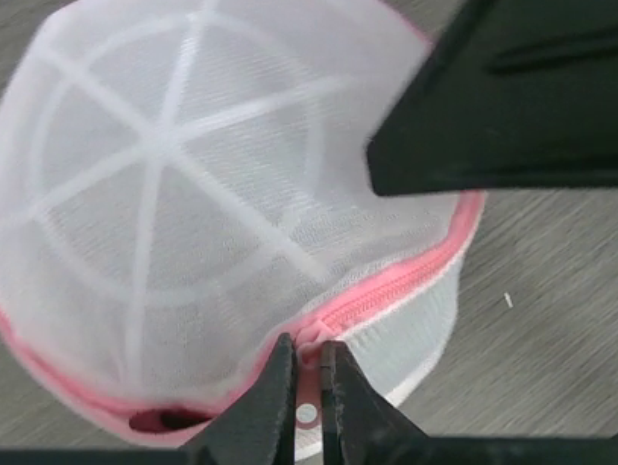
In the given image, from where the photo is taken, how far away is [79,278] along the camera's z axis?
0.527 feet

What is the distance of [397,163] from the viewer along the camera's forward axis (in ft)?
0.421

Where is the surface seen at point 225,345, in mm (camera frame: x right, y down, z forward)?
(-22, 30, 158)

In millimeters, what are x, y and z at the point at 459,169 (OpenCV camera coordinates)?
(30, -13, 120)

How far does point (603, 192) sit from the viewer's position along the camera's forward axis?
0.358m

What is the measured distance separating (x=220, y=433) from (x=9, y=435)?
0.821 ft

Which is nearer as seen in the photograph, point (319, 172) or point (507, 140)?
point (507, 140)

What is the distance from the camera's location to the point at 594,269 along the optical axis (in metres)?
0.345

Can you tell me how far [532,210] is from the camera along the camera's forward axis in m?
0.349

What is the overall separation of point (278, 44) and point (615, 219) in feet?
0.890

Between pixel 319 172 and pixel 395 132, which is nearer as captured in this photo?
pixel 395 132

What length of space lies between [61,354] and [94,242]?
0.106 ft

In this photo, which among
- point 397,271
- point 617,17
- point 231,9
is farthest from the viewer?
point 231,9

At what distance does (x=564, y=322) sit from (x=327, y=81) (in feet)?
0.783

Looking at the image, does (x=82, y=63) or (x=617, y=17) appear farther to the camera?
(x=82, y=63)

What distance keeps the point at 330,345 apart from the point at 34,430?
21.7 cm

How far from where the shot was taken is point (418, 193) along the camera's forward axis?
0.127m

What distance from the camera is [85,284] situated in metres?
0.161

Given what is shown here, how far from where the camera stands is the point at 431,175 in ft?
0.406

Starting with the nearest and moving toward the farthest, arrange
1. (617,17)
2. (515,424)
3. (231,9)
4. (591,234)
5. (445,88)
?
(617,17) → (445,88) → (231,9) → (515,424) → (591,234)

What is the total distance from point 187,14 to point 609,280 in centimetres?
28.5

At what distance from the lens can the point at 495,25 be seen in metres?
0.109

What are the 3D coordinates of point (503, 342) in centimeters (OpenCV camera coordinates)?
(10.9, 6.2, 32.7)
